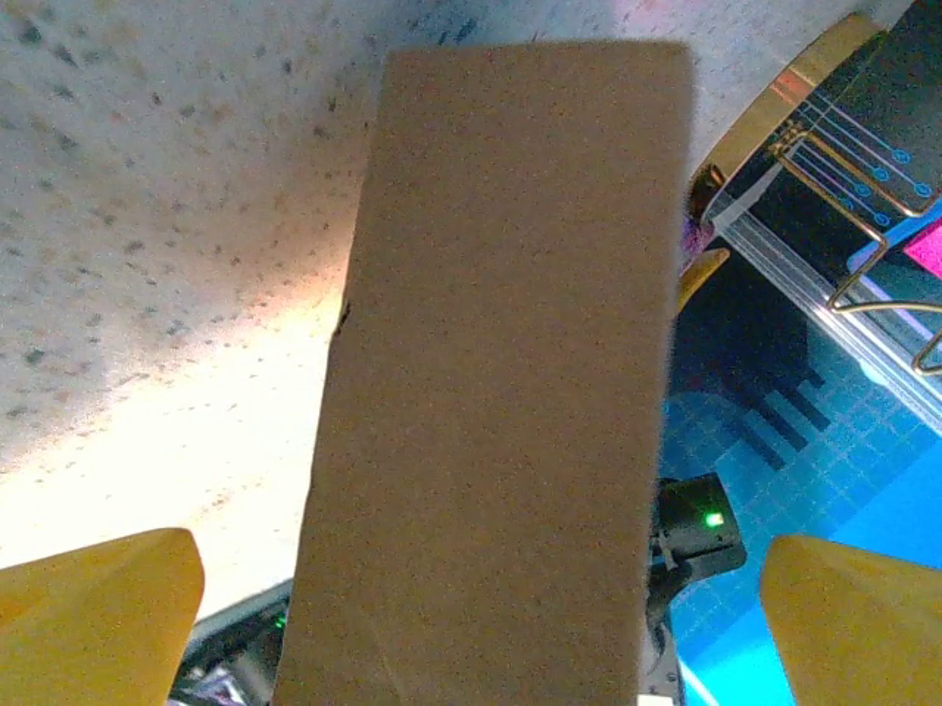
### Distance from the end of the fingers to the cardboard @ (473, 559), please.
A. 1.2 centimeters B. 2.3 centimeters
A.

